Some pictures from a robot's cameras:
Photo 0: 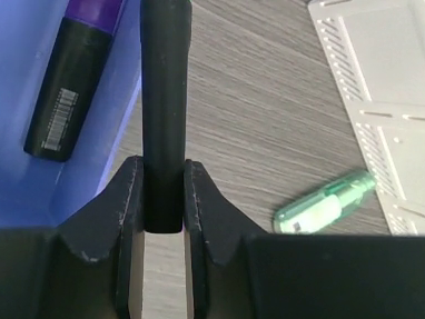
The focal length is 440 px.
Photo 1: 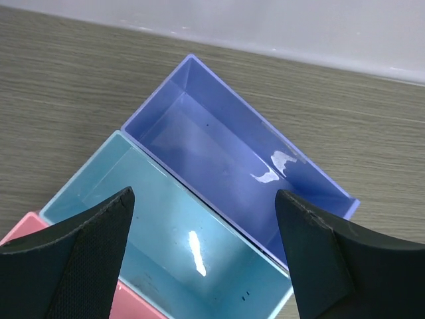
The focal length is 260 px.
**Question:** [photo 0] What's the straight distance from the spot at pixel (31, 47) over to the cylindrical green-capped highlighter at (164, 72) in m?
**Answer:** 0.125 metres.

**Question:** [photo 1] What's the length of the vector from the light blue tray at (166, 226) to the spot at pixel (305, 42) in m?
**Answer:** 0.231 metres.

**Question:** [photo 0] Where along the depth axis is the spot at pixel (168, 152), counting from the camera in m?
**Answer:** 0.131 metres.

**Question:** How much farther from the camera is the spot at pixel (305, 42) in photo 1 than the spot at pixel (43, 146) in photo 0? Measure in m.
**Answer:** 0.047 metres.

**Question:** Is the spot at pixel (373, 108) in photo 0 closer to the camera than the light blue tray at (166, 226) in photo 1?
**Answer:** Nope.

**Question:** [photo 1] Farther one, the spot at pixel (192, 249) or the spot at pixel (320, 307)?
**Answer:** The spot at pixel (192, 249).

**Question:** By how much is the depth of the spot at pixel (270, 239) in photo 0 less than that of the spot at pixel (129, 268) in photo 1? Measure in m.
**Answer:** 0.159 metres.

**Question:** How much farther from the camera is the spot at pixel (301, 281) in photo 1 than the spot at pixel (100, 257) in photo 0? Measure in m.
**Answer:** 0.044 metres.

